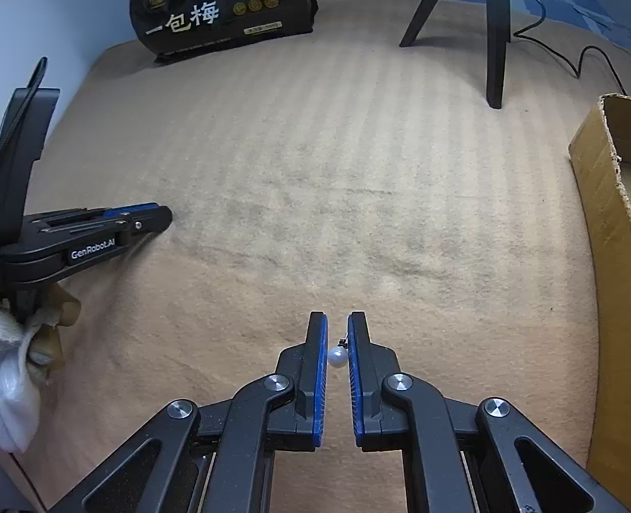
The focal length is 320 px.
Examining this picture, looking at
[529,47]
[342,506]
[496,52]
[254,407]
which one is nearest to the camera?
[254,407]

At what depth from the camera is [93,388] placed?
0.620 ft

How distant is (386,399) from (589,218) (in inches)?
7.32

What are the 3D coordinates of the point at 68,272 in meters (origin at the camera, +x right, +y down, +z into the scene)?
(-0.125, 0.010, 0.122)

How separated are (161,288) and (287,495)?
0.521ft

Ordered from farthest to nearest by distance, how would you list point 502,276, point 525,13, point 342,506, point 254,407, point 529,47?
point 525,13 > point 529,47 > point 502,276 > point 342,506 > point 254,407

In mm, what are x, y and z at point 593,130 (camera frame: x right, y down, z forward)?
(172, -77, 126)

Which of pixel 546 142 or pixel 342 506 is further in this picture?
pixel 546 142

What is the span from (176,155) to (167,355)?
175mm

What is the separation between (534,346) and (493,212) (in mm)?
87

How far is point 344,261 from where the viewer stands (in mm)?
184

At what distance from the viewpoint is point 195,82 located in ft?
0.991

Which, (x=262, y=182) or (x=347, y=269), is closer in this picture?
(x=347, y=269)

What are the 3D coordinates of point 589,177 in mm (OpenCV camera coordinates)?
(174, -48, 138)

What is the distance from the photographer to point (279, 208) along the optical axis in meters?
0.208

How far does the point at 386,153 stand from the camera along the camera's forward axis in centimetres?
20.8

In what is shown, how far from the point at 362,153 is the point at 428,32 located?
0.196m

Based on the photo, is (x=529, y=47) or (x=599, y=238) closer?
(x=599, y=238)

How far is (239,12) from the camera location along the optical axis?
270mm

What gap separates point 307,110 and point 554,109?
0.725 feet

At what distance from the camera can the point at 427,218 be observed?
0.599 ft

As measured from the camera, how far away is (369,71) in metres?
0.248

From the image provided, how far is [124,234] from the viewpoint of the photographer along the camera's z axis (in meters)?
0.162
